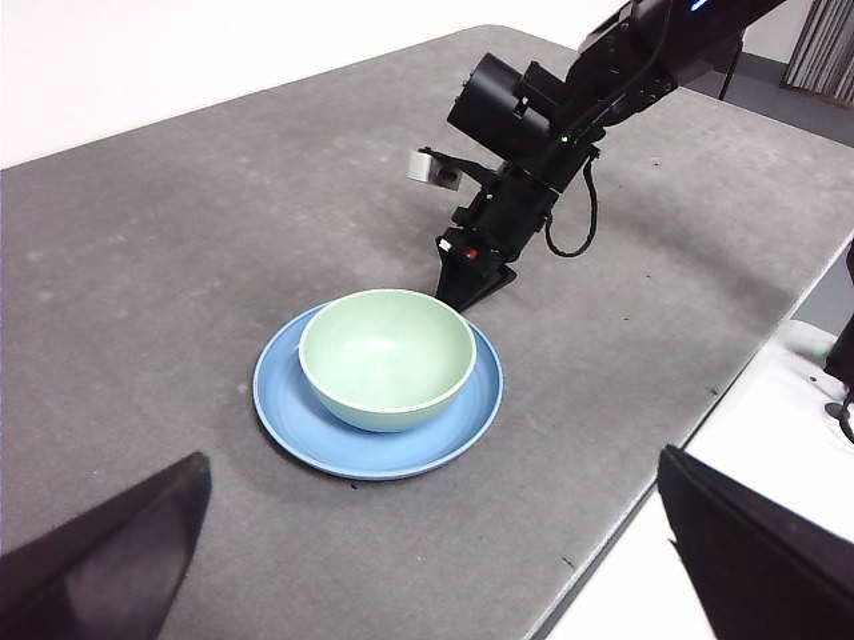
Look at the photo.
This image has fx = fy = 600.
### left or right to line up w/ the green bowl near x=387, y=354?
left

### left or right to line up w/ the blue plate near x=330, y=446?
left

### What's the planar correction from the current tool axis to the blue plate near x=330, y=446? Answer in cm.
left by 8.2 cm, then down by 17.9 cm

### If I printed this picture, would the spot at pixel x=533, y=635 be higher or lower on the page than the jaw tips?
lower

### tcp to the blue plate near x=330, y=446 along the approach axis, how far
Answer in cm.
29.3 cm

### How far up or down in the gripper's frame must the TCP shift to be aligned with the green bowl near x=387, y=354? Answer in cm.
down by 14.0 cm

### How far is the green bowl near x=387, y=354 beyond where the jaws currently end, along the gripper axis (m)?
0.376 m

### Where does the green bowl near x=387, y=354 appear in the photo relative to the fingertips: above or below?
above

